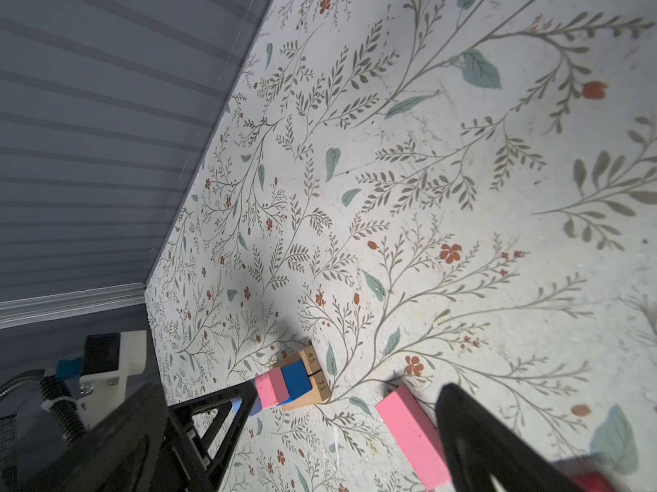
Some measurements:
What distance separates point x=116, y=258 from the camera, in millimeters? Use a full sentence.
The depth of point x=116, y=258 is 652 mm.
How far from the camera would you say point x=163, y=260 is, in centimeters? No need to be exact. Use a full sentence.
From the viewpoint of this photo, point x=163, y=260 is 62 cm away.
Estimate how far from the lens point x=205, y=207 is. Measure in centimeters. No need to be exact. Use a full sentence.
The camera sees point x=205, y=207 at a depth of 46 cm.
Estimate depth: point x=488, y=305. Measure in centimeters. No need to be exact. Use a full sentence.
The distance between the lens and point x=488, y=305 is 20 cm.
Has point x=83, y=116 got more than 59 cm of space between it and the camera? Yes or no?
no
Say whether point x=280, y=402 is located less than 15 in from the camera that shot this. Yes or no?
yes
